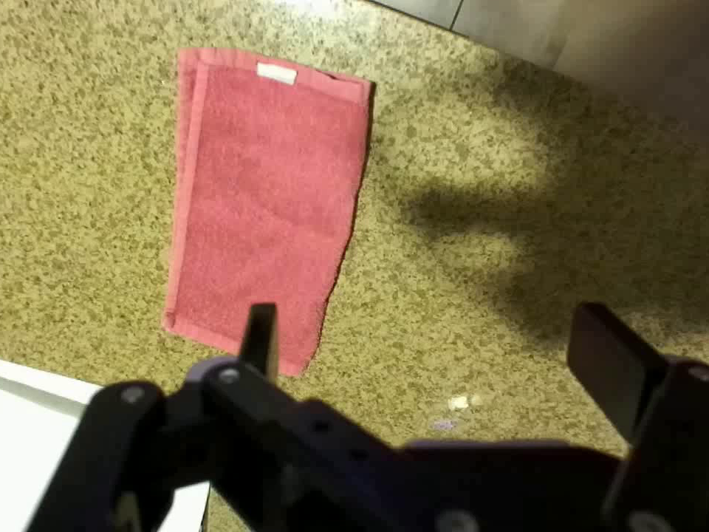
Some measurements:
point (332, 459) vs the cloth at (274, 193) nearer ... point (332, 459)
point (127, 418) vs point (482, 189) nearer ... point (127, 418)
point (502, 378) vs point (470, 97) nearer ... point (470, 97)
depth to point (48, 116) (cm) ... 43.3
